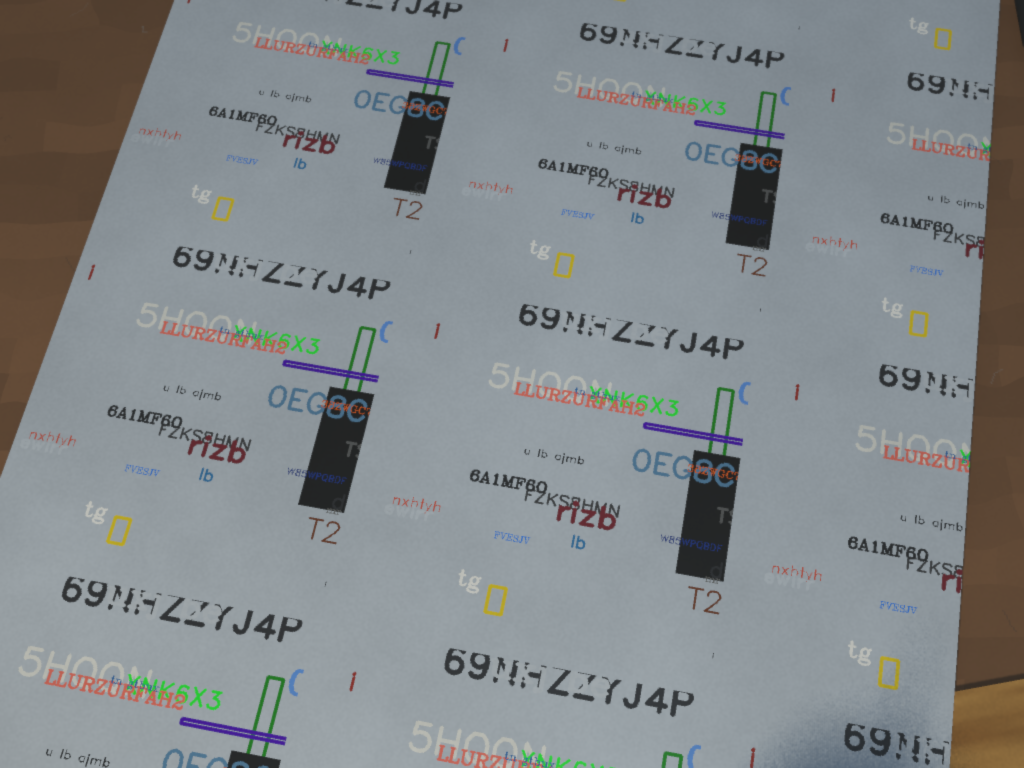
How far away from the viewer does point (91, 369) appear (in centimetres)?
34.0

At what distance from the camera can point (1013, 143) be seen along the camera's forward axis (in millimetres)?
367

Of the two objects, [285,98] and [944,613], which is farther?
[285,98]

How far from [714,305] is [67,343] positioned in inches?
5.91

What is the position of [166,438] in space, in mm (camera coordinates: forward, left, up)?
(333, 77, -12)

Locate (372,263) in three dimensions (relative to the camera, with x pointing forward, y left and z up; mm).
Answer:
(352, 33, 29)

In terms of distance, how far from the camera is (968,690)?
0.31 metres

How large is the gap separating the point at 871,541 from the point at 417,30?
0.17 metres

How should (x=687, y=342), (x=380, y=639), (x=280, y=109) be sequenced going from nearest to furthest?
(x=380, y=639) < (x=687, y=342) < (x=280, y=109)

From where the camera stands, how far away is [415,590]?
31.7 centimetres

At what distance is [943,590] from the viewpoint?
317 millimetres

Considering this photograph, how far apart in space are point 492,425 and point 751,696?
0.268 feet

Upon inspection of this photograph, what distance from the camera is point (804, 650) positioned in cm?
31.2

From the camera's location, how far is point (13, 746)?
0.30 meters

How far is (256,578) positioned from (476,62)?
0.471 feet

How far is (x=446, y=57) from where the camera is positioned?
1.239 ft

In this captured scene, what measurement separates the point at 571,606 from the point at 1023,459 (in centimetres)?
10.7

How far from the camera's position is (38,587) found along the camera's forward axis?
31.8 centimetres

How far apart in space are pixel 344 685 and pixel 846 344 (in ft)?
0.45

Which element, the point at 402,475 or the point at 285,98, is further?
the point at 285,98

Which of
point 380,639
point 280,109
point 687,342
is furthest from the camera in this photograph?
point 280,109

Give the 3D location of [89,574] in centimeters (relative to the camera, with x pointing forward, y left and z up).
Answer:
(31.9, 9.1, -4.1)
